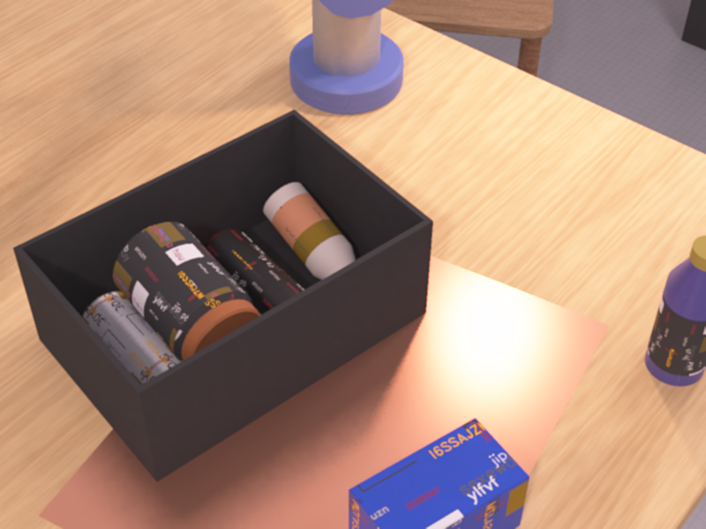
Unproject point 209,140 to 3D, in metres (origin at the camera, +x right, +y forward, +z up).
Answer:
(-0.157, 1.279, 0.136)

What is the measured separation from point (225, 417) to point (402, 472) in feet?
0.566

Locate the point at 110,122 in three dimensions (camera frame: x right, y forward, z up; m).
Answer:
(-0.269, 1.299, 0.157)

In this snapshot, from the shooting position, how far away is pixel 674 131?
2.724 meters

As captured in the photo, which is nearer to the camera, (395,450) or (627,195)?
(395,450)

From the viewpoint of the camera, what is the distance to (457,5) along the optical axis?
2.266 metres

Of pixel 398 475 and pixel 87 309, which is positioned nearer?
pixel 398 475

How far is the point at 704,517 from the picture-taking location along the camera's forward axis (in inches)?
78.84

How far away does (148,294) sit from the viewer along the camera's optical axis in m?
0.975

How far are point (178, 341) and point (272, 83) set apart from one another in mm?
480

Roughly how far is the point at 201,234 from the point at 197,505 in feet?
0.947

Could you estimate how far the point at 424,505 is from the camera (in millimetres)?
874

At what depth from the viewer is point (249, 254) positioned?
1.075 metres

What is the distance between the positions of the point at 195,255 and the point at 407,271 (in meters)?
0.189

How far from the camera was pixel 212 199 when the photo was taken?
1.115m

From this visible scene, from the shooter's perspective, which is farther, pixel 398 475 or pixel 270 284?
pixel 270 284

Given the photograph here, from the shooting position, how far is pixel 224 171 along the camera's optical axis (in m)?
1.103
